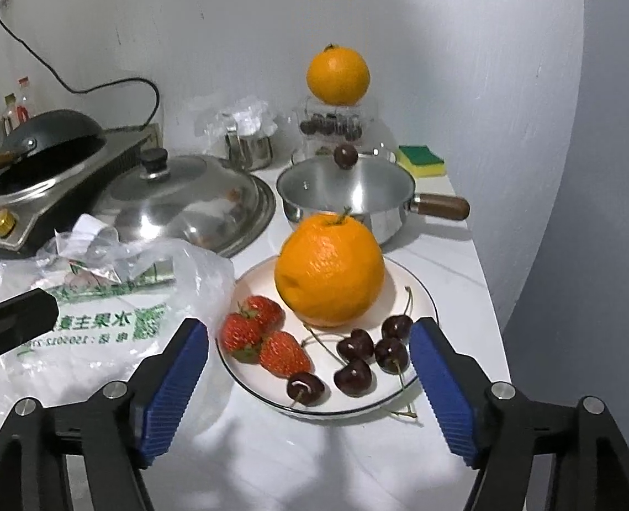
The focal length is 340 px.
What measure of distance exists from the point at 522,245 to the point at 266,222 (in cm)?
62.1

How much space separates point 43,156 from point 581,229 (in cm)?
95.0

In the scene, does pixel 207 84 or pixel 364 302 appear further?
pixel 207 84

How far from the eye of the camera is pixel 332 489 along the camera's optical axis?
191 mm

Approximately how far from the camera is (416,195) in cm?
38.1

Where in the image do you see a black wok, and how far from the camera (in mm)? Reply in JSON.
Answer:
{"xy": [63, 131], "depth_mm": 512}

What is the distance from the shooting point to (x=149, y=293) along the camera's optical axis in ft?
1.132

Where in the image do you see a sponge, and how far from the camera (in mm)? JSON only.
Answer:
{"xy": [421, 160], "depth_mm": 561}

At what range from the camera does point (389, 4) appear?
1.530 feet

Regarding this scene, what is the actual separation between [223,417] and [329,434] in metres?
0.082

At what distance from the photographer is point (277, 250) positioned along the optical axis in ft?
1.335

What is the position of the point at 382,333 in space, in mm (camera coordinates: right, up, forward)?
(57, -65, 274)

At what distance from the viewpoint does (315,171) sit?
1.382 feet

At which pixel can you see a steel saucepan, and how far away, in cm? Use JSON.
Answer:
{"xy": [352, 196], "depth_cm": 42.5}

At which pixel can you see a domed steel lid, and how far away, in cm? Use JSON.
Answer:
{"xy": [186, 201], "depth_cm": 40.1}

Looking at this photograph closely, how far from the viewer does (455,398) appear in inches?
3.11

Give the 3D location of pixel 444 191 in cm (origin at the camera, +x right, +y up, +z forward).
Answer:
(21.2, 10.1, 51.5)

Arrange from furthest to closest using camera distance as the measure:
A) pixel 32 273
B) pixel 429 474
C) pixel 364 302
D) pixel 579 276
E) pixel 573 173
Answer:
pixel 573 173 → pixel 579 276 → pixel 32 273 → pixel 364 302 → pixel 429 474

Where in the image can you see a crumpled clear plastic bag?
[104, 320]

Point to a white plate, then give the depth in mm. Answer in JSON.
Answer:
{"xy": [425, 306], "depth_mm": 285}

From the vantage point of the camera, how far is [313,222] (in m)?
0.275

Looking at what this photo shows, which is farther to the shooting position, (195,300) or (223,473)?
(195,300)

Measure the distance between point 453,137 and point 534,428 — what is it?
2.085 feet
